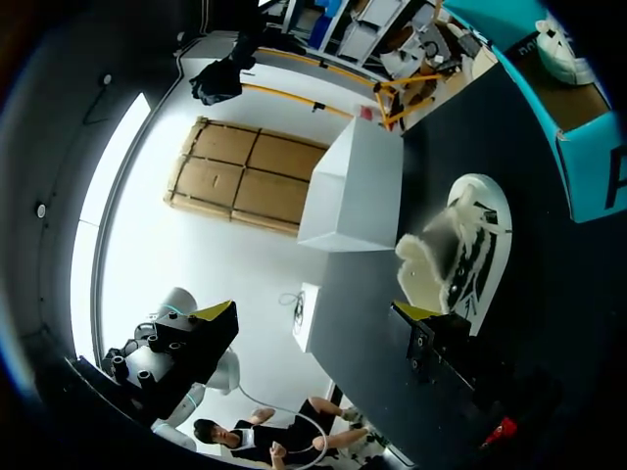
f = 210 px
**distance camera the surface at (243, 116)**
163.6cm

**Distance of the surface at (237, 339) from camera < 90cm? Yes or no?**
no

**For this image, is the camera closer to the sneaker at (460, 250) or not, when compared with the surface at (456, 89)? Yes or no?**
yes

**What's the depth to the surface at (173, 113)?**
148.7cm

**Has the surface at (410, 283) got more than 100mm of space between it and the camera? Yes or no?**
yes

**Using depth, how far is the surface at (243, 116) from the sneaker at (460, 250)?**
200.3cm

